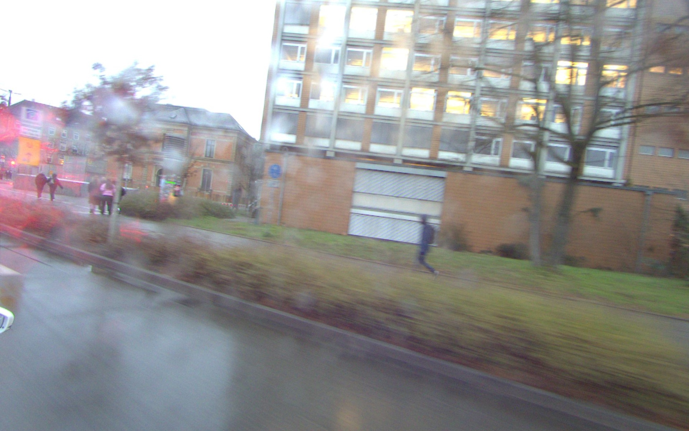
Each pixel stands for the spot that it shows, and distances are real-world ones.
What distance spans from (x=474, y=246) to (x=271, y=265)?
60.3 feet

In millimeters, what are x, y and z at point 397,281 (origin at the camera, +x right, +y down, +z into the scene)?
(747, 778, 5101)

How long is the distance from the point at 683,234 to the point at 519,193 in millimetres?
7741

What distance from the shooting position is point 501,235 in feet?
71.6

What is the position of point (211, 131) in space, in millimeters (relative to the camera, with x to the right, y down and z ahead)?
(-18834, -12666, 49741)

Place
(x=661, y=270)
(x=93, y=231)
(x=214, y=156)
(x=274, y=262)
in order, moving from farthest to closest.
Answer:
(x=214, y=156) → (x=661, y=270) → (x=93, y=231) → (x=274, y=262)

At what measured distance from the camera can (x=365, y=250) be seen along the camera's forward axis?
1373cm

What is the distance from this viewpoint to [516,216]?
21.7 m

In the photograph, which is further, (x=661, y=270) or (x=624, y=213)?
(x=624, y=213)

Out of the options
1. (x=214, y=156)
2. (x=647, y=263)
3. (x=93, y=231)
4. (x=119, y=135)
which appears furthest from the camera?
(x=214, y=156)

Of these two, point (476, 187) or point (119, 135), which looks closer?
point (119, 135)

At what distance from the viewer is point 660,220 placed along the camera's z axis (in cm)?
2038

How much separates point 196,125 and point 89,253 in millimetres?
46795

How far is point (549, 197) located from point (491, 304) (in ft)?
64.8

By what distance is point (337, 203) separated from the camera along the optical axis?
77.2 feet

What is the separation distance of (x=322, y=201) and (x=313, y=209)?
841 millimetres

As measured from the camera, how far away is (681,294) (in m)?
11.4

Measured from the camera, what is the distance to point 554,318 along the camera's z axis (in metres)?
4.12

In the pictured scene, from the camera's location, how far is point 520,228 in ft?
71.0

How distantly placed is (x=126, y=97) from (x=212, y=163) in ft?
147

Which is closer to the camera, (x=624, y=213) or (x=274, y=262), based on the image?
(x=274, y=262)

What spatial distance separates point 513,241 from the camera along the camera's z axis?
21.7m

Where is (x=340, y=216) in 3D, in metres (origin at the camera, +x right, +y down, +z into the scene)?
(-0.36, -0.54, 23.50)
